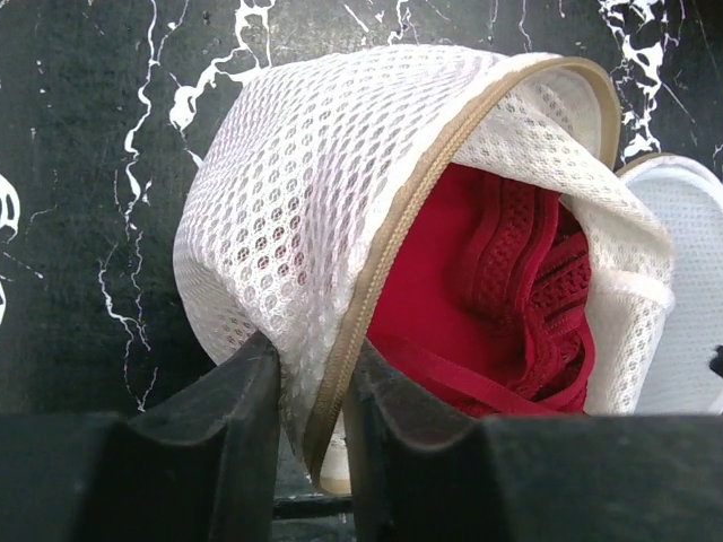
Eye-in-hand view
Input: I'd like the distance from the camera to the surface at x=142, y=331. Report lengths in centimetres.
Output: 21.4 centimetres
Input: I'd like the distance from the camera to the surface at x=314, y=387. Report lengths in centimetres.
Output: 11.3 centimetres
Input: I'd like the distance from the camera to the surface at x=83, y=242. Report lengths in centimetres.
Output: 20.7 centimetres
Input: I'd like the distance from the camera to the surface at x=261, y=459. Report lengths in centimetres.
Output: 10.7 centimetres
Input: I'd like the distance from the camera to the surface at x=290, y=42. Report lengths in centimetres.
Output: 23.5 centimetres
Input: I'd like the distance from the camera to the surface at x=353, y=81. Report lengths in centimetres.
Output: 13.6 centimetres
